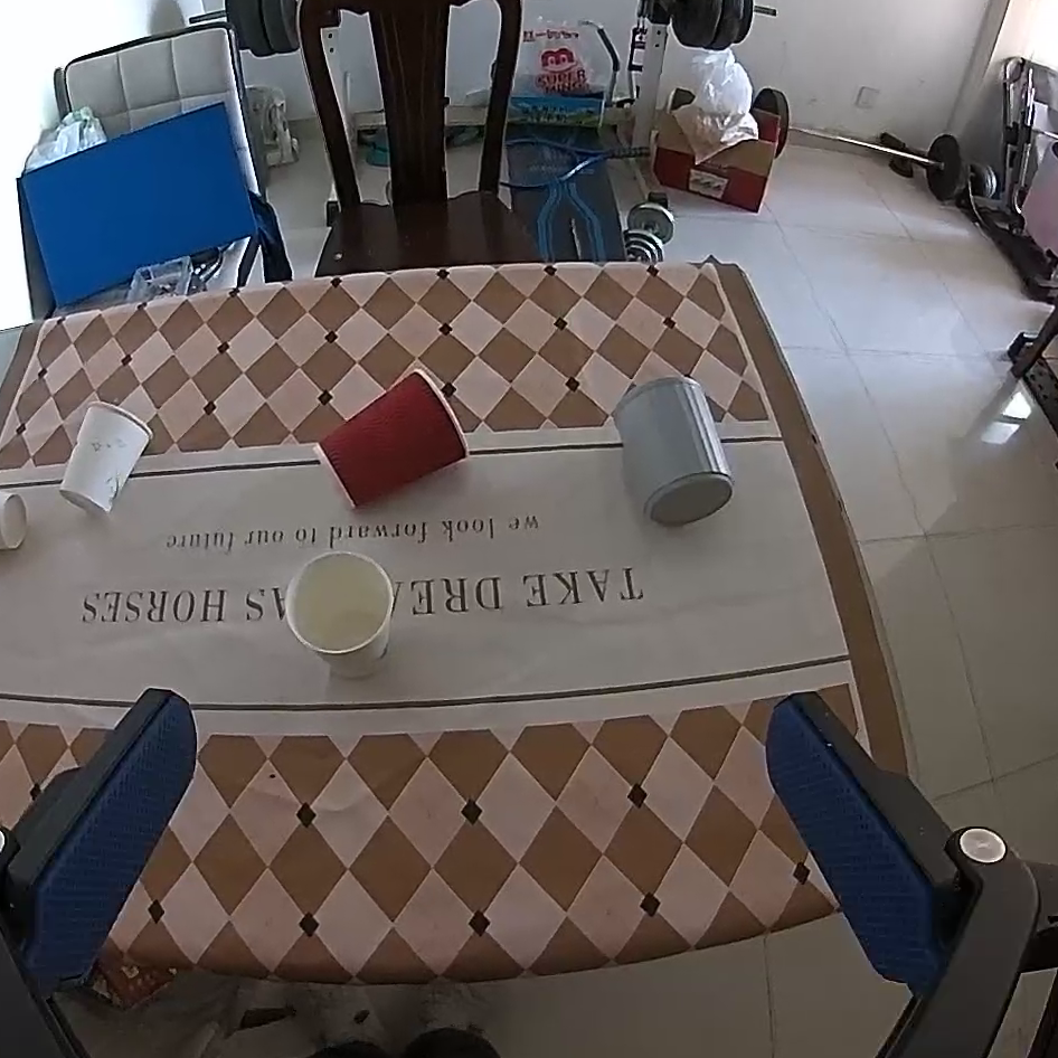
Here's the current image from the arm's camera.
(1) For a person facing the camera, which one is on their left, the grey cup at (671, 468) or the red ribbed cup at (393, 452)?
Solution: The grey cup
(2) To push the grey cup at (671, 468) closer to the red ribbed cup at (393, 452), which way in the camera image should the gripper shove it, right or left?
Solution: Left
